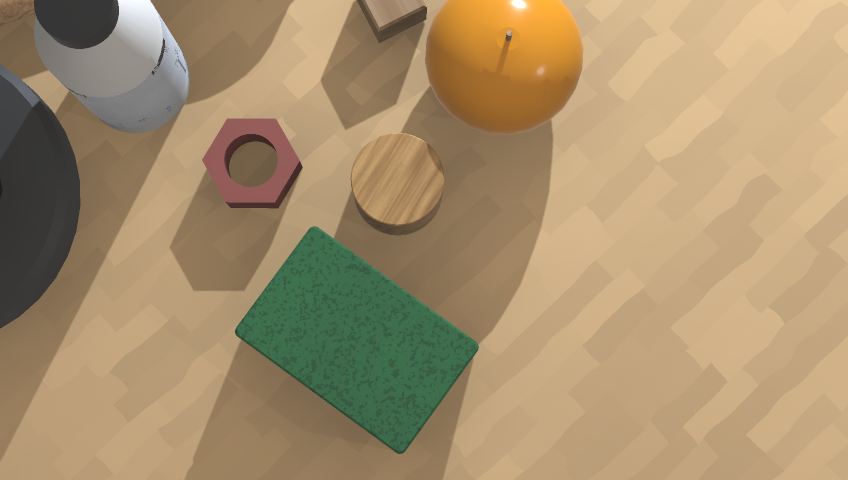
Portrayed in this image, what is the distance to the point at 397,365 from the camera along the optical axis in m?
0.70

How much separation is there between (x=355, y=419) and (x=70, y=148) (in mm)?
183

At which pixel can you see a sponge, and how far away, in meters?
(357, 339), 0.700 meters

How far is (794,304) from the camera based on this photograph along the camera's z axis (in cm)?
73.9

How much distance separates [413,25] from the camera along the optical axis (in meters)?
0.75

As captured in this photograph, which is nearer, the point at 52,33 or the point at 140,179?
the point at 52,33

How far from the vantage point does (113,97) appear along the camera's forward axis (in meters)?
0.66

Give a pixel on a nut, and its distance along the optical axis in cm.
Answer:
(235,139), 72.6 cm

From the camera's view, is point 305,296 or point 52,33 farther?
point 305,296

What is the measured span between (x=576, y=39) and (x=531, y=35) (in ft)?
0.09

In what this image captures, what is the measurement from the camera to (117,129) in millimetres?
743

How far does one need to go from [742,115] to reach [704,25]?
4.6 centimetres

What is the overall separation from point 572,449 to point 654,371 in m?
0.05

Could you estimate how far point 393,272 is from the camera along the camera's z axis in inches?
29.11

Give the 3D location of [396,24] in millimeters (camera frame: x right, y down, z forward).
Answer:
(-13, -99, 731)

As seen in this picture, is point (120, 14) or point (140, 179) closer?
point (120, 14)

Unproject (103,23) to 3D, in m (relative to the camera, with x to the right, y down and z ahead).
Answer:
(-0.122, -0.082, 0.607)

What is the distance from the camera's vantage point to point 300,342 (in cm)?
70.0

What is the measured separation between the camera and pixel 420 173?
705 mm
